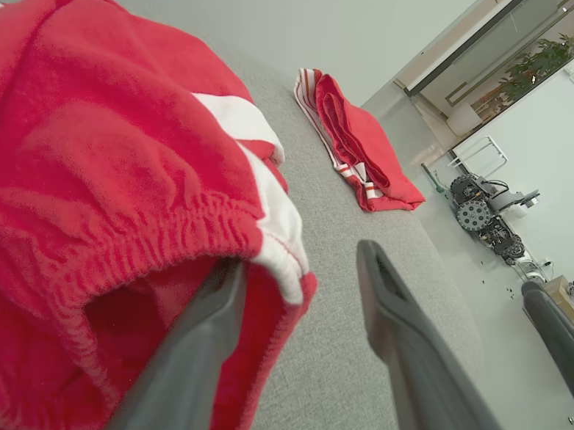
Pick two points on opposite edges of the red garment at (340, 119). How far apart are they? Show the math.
Physical size ≈ 20.0 cm
Edge pixels: (311, 70), (394, 208)
Size in pixels = √((394 − 311)² + (208 − 70)²) = 161 px
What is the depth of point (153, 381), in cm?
6.4
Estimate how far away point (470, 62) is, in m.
3.779
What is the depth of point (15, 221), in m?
0.090
